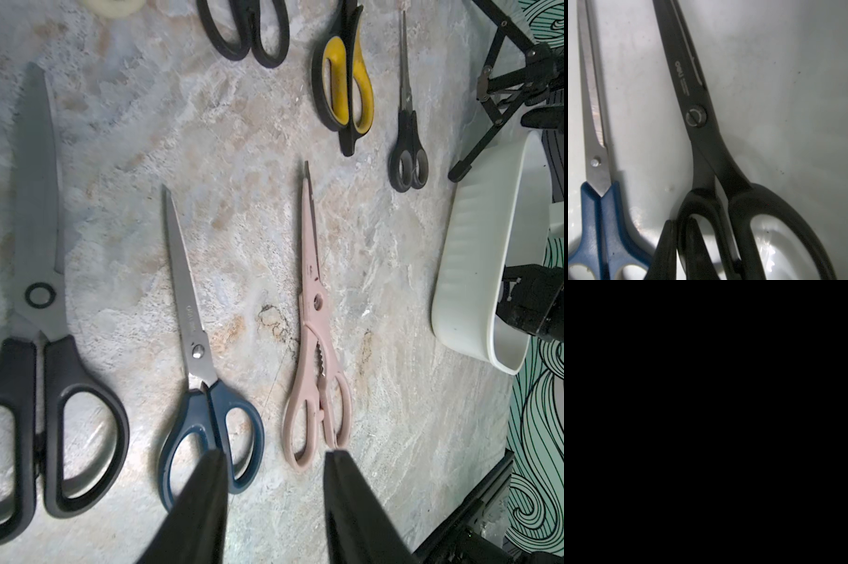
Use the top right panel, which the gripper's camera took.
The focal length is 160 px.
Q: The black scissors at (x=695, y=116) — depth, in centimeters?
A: 7.4 centimeters.
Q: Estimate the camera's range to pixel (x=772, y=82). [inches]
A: 3.6 inches or so.
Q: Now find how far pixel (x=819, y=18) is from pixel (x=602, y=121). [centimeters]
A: Somewhere around 12.1 centimeters.
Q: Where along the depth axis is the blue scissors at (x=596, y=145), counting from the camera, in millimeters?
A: Somewhere near 76 millimeters.
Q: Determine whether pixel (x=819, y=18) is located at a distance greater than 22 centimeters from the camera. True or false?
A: False.
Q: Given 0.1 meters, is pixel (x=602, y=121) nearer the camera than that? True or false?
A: True.
